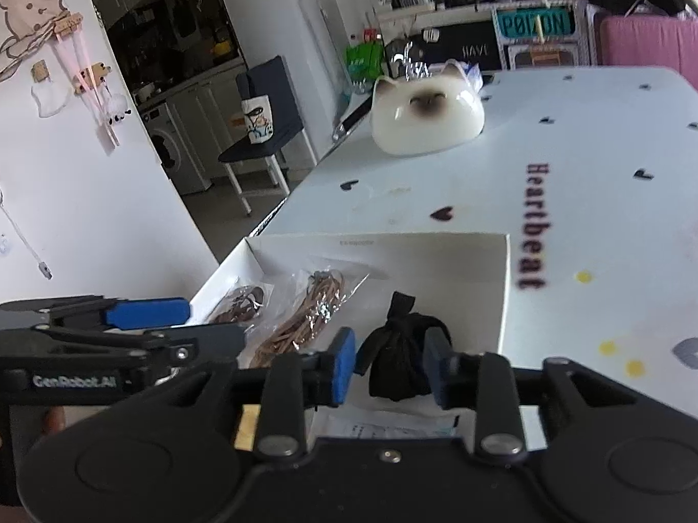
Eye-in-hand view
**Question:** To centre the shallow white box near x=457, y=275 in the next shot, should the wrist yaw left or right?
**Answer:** right

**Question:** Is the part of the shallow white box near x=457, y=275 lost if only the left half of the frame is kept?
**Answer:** yes

